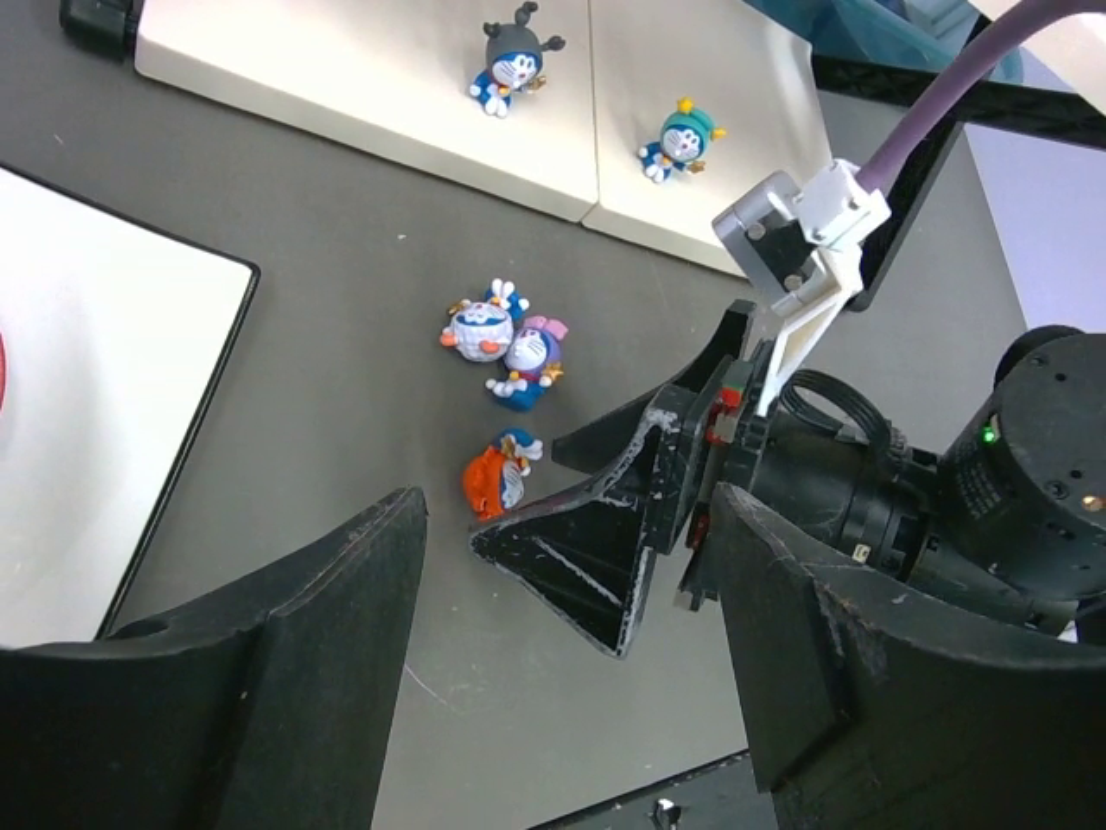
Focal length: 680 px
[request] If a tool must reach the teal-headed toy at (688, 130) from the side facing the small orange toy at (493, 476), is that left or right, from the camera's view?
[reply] left
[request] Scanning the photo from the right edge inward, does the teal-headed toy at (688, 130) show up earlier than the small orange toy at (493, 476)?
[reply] yes
